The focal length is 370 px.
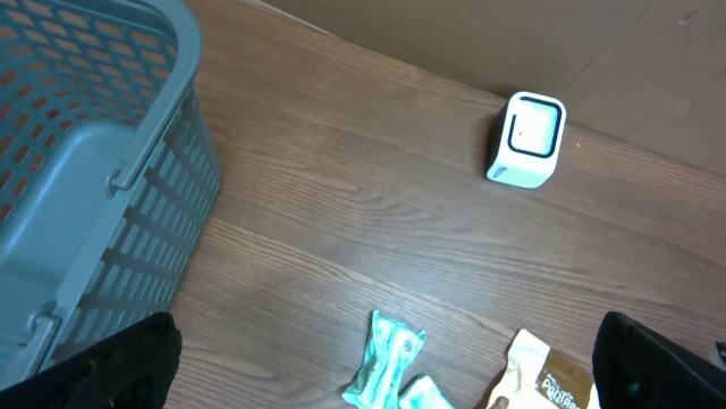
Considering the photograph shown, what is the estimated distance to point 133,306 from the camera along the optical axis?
13.86 inches

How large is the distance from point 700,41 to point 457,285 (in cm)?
43.4

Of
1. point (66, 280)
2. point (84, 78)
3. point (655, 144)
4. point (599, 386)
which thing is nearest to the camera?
point (599, 386)

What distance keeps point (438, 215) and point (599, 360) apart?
1.574 ft

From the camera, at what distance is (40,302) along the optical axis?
471 millimetres

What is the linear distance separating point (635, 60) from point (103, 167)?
0.770m

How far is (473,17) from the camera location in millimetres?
542

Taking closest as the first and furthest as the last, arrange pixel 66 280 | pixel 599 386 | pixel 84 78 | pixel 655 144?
1. pixel 599 386
2. pixel 66 280
3. pixel 84 78
4. pixel 655 144

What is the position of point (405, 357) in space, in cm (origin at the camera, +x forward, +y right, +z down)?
(47.2, 5.2, 19.4)

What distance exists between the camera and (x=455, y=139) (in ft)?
2.013

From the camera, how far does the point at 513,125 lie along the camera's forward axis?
545 millimetres

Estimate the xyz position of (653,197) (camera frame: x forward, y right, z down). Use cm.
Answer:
(61.7, 48.9, -1.5)

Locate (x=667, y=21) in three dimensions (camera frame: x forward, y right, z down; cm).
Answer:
(44.6, 37.0, -22.6)

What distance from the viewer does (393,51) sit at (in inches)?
25.86

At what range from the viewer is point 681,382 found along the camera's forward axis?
67mm

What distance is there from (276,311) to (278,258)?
73 millimetres

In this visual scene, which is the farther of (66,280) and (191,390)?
(191,390)

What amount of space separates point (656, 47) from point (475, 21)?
0.777ft

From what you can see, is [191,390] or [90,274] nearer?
[90,274]

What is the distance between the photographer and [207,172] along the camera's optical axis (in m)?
0.438

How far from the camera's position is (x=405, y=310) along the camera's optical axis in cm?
51.8

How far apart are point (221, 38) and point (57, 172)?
0.328 meters

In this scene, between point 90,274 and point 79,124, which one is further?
point 79,124
